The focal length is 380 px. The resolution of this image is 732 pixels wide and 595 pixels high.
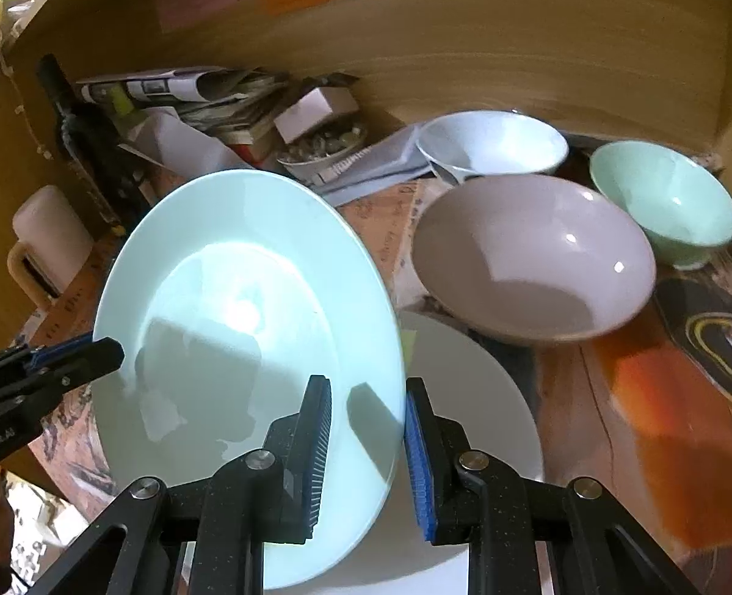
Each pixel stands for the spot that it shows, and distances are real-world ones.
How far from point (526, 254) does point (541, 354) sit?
0.091m

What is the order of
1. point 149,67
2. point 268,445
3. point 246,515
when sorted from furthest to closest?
1. point 149,67
2. point 268,445
3. point 246,515

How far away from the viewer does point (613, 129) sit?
315 mm

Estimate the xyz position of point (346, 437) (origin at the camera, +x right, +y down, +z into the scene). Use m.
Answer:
(-0.007, 0.048, 0.124)

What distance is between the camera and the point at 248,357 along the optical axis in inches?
6.20

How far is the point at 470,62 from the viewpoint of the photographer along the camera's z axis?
0.332 metres

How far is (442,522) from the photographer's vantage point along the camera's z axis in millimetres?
64

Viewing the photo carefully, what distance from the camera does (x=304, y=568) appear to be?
0.373 ft

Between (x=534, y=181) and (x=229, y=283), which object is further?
(x=534, y=181)

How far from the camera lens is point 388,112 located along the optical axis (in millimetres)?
411

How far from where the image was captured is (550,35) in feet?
0.896

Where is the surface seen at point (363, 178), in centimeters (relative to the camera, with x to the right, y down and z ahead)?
(-0.2, -12.6, 38.6)

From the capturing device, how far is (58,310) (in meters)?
0.352

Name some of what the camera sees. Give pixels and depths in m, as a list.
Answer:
- pale blue plate (243, 333): 0.159 m
- beige bowl (530, 259): 0.269 m
- white bowl (494, 143): 0.365 m
- white plate (491, 412): 0.171 m
- green bowl (665, 204): 0.266 m

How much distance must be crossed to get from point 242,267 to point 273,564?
129 millimetres

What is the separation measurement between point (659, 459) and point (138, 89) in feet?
1.860

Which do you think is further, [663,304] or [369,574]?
[663,304]

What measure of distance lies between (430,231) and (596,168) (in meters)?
0.168
